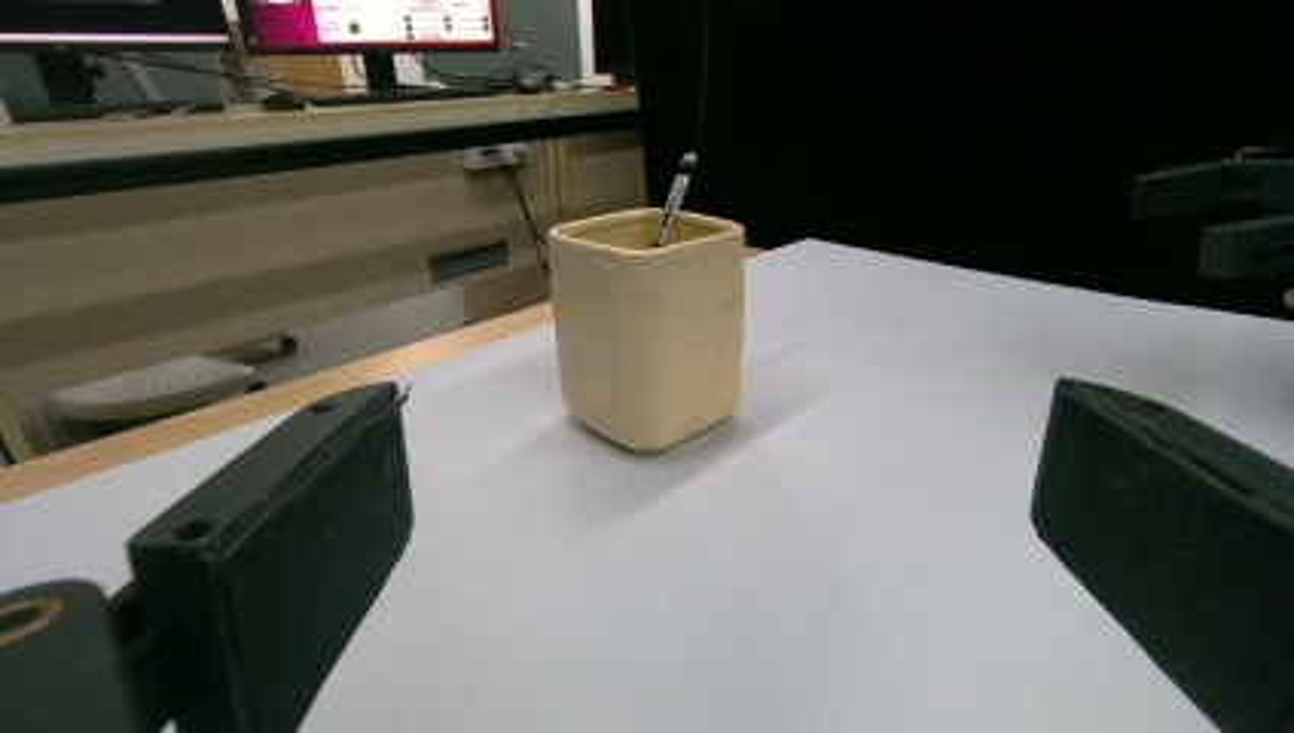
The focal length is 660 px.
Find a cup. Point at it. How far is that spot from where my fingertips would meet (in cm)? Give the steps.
Where the fingertips would meet: at (704, 410), depth ≈ 11.4 cm
Cup: at (651, 325), depth ≈ 30.8 cm
Ahead = object depth - fingertip depth = 30.8 - 11.4 = 19.4 cm
Right of the fingertips ≈ -0.8 cm
Down from the fingertips ≈ -2.7 cm
Total distance = sqrt(ahead^2 + right^2 + down^2) = sqrt(19.4^2 + (-0.8)^2 + (-2.7)^2) = 19.6 cm
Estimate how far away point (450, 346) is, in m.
0.545
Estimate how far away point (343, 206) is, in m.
1.395
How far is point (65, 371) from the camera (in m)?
1.167
